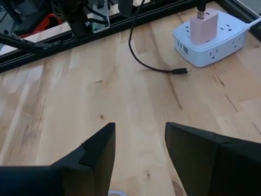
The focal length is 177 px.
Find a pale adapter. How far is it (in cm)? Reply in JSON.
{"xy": [204, 24], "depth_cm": 28.8}
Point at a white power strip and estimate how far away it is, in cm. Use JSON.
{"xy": [209, 40], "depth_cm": 31.1}
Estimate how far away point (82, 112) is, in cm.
35.0
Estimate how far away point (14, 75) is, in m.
0.517
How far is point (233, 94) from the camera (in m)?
0.281
